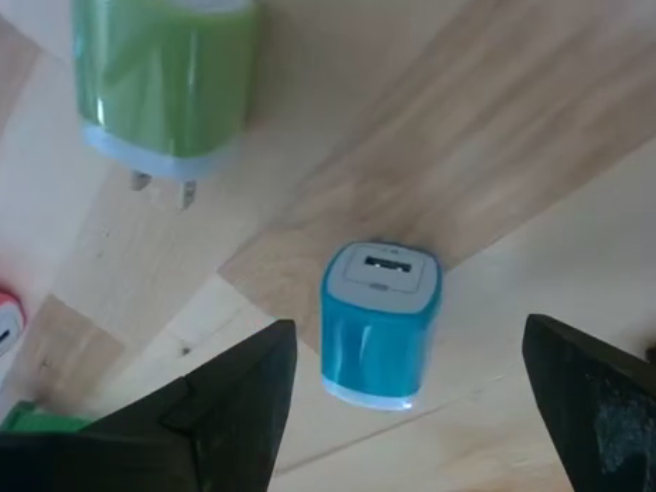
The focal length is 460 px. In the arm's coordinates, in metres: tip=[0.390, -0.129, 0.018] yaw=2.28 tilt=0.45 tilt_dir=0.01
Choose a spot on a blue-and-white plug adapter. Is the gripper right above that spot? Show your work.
Blue-and-white plug adapter: pixel (381, 294)
Going straight down, the gripper lands at: (415, 338)
Error right in the picture ≈ -0.009 m
Error up in the picture ≈ 0.010 m
Picture right, in the arm's axes = (cos(yaw), sin(yaw)) = (cos(2.28), sin(2.28)) = (-0.651, 0.759)
Picture up, in the arm's axes = (-sin(yaw), cos(yaw)) = (-0.759, -0.651)
Move = error right · picture right + error up · picture up = -0.009 · (-0.651, 0.759) + 0.010 · (-0.759, -0.651) = (-0.002, -0.013) m
New position = tip + move = (0.390, -0.129) + (-0.002, -0.013) = (0.388, -0.142) m
Length of the move = √((-0.002)² + (-0.013)²) = 0.013 m
Lined up (within 0.02 m)? 0.013 < 0.02, so yes
